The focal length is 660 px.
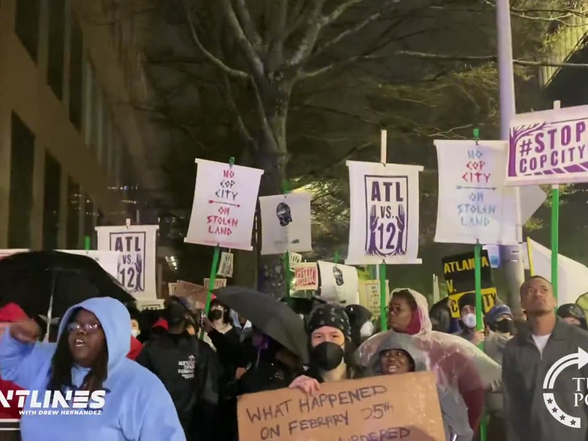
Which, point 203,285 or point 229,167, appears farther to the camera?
point 203,285

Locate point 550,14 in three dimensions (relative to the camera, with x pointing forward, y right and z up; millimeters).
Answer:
(6398, 2524, 2025)

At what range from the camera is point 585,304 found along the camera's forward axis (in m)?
4.75

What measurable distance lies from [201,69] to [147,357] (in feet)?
15.1

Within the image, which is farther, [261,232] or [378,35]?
[378,35]

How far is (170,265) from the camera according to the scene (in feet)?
25.2

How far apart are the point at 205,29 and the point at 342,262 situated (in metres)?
3.33

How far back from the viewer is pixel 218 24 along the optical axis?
7.73 metres

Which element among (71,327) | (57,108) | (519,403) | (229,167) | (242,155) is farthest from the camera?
(57,108)

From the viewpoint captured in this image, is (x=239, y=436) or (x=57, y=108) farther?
(x=57, y=108)

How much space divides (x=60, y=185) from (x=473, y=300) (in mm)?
6460

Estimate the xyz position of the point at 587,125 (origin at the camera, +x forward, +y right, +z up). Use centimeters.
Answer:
(414, 187, 60)

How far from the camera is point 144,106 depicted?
8312 mm

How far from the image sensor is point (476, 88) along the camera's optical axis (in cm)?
676

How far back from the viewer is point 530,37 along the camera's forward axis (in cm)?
633

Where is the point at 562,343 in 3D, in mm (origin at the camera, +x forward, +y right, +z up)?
(3755, 1549, -708)

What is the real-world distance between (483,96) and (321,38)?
75.6 inches

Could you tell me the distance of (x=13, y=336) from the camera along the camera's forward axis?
318cm

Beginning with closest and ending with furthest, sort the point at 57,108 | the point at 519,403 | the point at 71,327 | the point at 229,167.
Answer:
1. the point at 71,327
2. the point at 519,403
3. the point at 229,167
4. the point at 57,108

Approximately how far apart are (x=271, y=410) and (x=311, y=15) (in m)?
5.29

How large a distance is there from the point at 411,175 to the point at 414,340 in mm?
1424

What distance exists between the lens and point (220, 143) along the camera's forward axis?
754cm

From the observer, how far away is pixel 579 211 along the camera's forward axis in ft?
19.3
